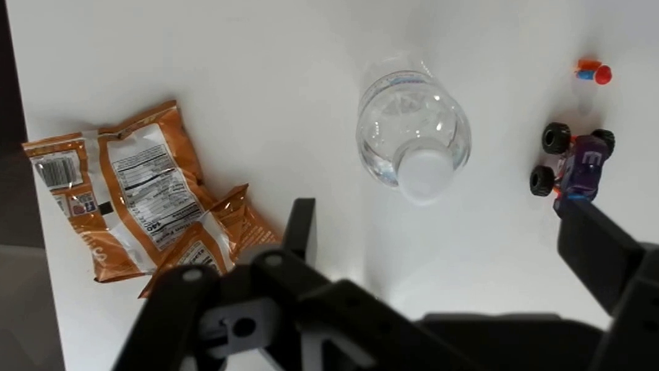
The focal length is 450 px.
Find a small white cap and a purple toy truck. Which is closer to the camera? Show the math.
Small white cap: at (426, 169), depth ≈ 20.5 cm
Purple toy truck: at (583, 150), depth ≈ 36.2 cm
Depths: 20.5 < 36.2
Closer: small white cap
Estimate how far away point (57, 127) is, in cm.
39.2
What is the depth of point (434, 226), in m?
0.43
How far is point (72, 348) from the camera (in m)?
0.49
